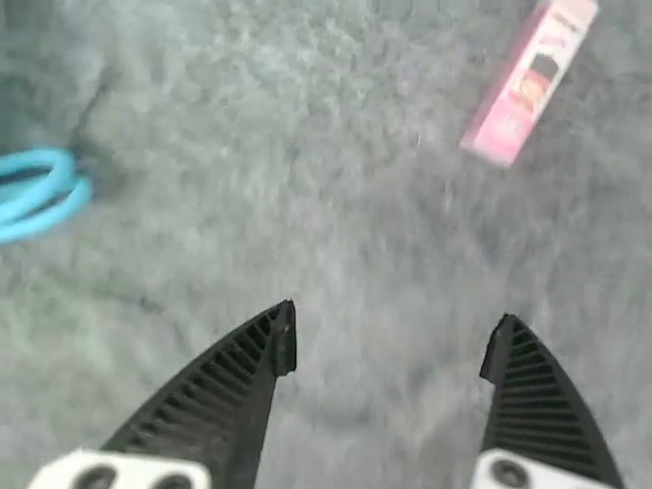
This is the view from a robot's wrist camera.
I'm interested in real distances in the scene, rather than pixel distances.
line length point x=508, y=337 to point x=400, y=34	4 inches
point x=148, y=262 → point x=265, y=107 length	3 inches
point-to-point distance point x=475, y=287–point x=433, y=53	4 inches
